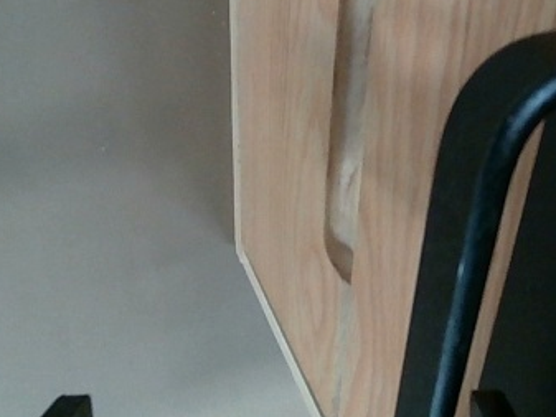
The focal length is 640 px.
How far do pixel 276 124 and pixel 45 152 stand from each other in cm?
13.7

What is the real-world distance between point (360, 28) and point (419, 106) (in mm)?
44

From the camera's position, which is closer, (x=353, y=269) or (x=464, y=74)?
(x=464, y=74)

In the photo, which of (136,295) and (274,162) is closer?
(274,162)

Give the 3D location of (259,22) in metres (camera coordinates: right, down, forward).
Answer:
(-0.009, -0.090, 0.306)

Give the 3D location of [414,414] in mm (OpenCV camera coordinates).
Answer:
(34, 50, 158)

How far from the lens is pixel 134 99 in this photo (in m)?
0.358

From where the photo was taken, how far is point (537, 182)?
13.7 centimetres

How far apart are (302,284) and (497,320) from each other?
5.96 inches

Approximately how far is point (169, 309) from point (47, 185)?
0.417 ft

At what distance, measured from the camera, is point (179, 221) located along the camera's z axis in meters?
0.412

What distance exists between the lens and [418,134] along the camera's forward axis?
0.612 feet

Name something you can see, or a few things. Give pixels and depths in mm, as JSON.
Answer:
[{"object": "cut-out notch", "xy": [353, 127], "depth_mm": 229}, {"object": "black bar handle", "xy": [477, 192], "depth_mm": 115}]

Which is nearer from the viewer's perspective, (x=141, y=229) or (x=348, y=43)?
(x=348, y=43)

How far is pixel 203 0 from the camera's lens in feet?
1.111

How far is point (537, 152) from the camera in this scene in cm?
13.6

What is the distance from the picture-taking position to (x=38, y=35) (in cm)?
32.4

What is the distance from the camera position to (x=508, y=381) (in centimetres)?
16.0
